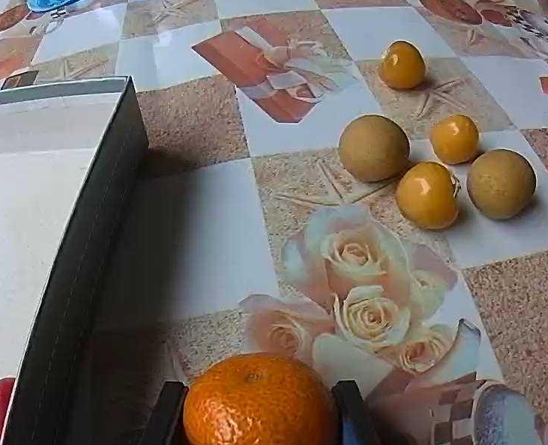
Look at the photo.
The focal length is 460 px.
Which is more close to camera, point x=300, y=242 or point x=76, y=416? Point x=76, y=416.
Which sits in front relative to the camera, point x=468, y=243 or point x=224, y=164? Point x=468, y=243.
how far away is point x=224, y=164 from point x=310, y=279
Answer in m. 0.063 m.
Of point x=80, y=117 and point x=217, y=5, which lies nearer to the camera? Point x=80, y=117.
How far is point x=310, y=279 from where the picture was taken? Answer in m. 0.150 m.
